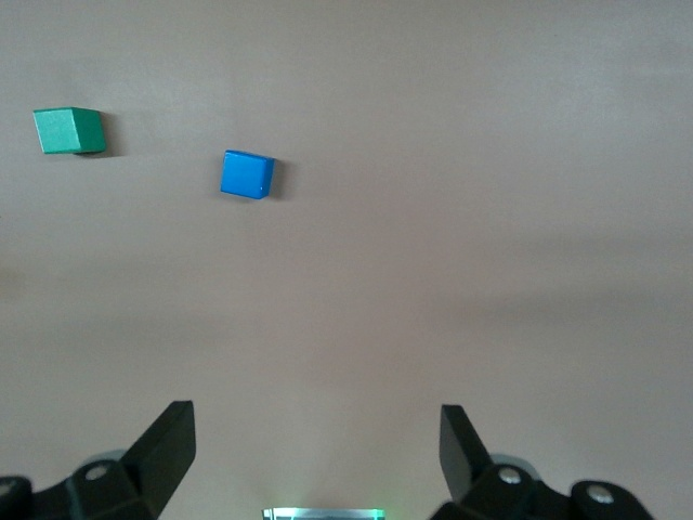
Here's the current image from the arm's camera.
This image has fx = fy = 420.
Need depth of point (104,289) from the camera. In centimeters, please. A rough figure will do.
59 cm.
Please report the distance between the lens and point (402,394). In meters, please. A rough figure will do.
0.61 m.
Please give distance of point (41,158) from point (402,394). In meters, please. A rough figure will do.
0.59 m.
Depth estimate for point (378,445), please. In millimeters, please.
631 mm.
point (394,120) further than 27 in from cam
No.
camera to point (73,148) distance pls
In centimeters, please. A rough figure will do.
49 cm.
